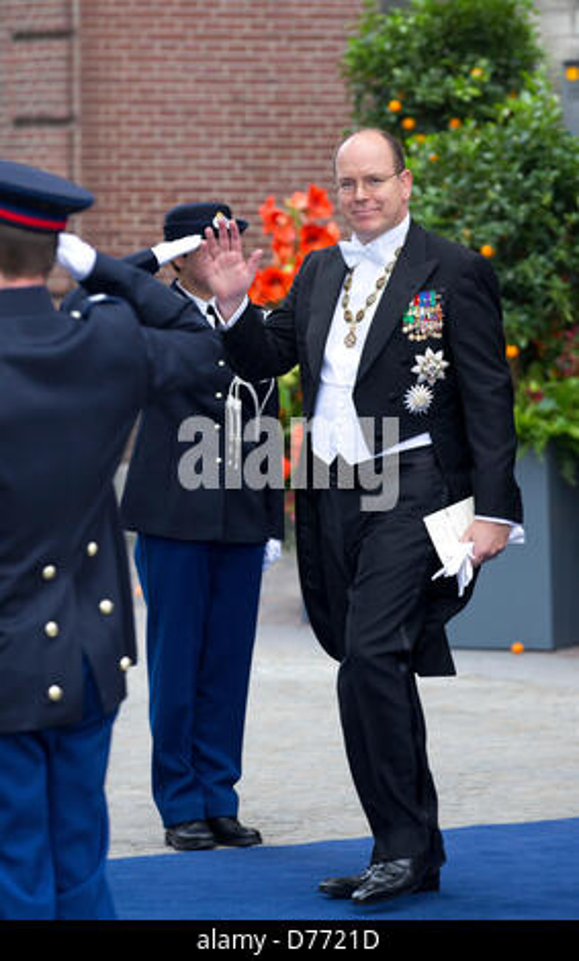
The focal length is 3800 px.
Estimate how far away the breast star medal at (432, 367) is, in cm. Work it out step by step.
Endpoints: (441, 350), (430, 386)
Real size ≈ 10.1 cm
Apparent size = √((441 - 430)² + (386 - 350)²) = 38 px
Depth = focal length · real size / apparent size = 3800 · 10.1 / 38 = 1010.0 cm
